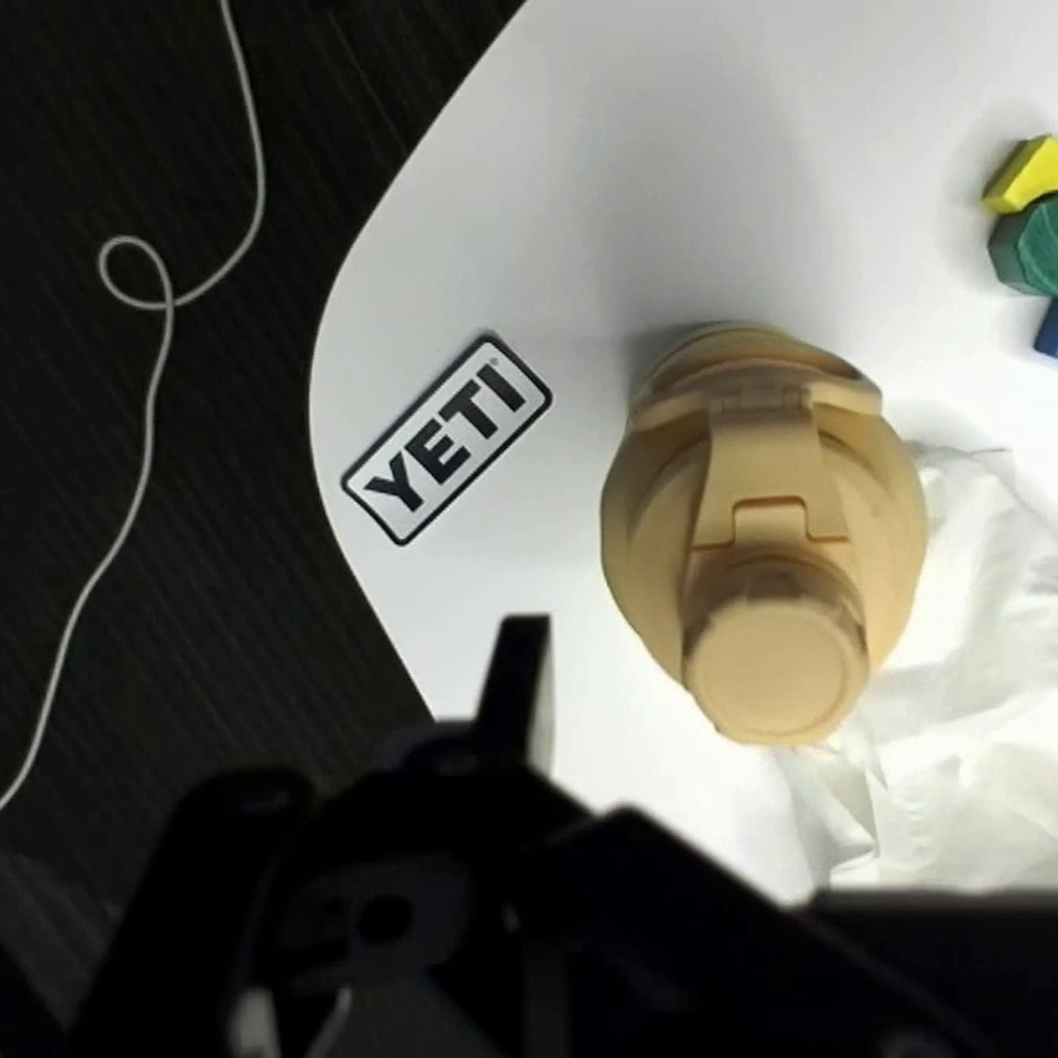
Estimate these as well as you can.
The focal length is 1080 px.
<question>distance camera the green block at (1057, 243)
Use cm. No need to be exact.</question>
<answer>approximately 42 centimetres</answer>
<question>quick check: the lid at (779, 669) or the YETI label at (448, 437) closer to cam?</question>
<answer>the lid</answer>
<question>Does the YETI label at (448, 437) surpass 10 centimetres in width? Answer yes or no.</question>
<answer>no</answer>
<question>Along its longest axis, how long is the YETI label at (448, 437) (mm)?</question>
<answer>approximately 102 millimetres</answer>
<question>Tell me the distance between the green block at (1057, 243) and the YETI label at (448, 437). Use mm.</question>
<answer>approximately 266 millimetres</answer>
